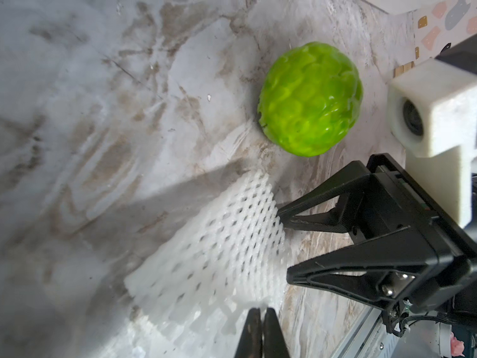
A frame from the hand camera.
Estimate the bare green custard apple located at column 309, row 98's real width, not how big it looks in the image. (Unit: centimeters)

6.8 cm.

